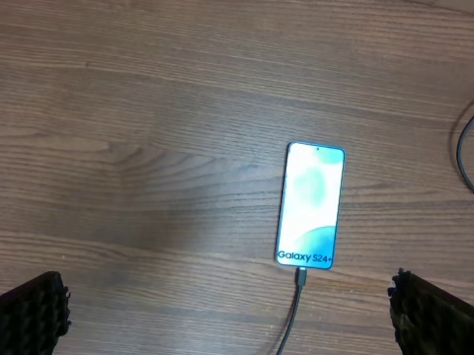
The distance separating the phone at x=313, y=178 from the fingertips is 340 millimeters.
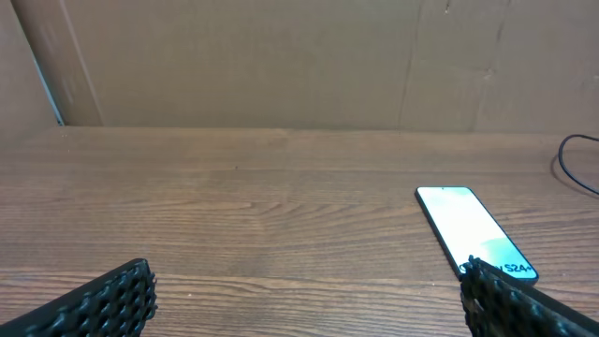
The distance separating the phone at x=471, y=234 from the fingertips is 316 millimeters.
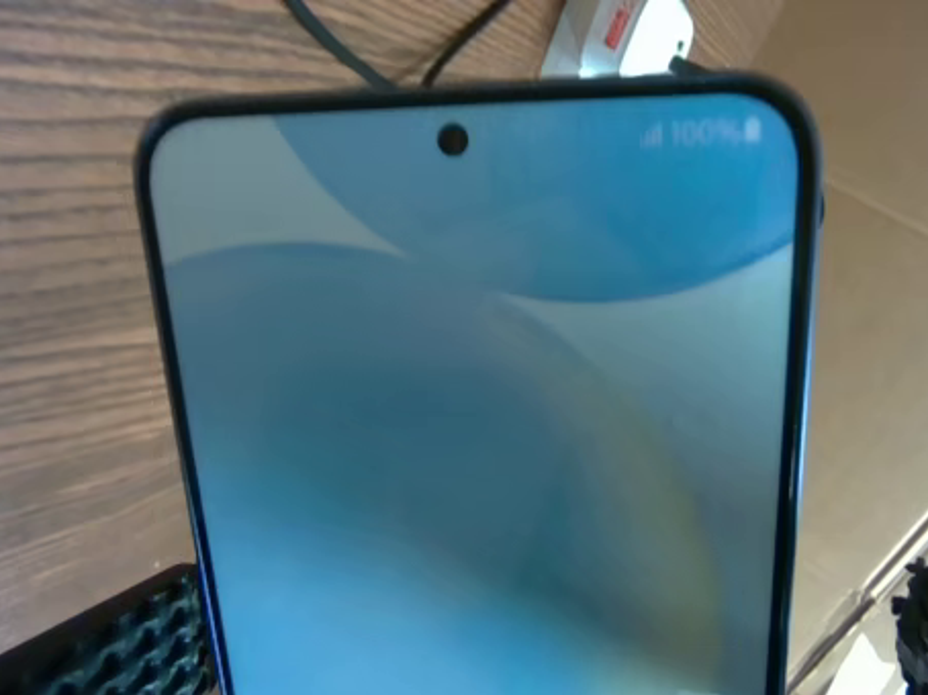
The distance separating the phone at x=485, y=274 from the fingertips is 50 millimeters.
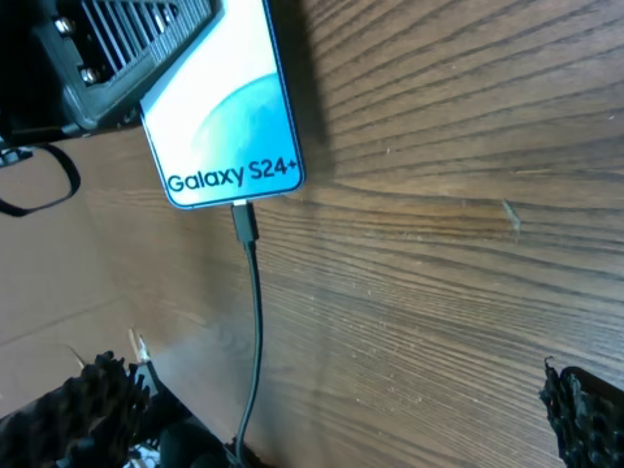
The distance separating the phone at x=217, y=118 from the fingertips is 154 millimeters.
